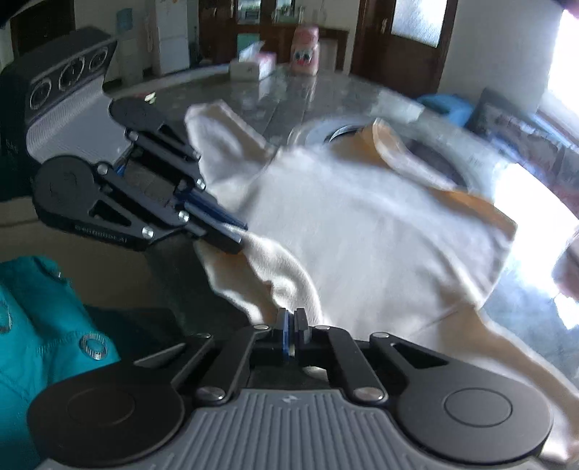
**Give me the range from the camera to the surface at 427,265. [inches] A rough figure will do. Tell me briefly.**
From where the picture was taken, the surface at 427,265 is about 9 in away.

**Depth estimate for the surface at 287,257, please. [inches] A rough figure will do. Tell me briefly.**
The surface at 287,257 is at a depth of 8 in.

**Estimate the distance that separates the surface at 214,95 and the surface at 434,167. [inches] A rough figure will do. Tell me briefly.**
From the surface at 214,95 to the surface at 434,167 it is 18 in.

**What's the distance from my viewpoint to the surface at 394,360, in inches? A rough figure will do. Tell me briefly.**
Along the camera's viewing axis, the surface at 394,360 is 3 in out.

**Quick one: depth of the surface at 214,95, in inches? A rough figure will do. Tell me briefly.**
The distance from the camera to the surface at 214,95 is 20 in.

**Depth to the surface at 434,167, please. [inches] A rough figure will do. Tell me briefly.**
From the viewpoint of this photo, the surface at 434,167 is 15 in away.

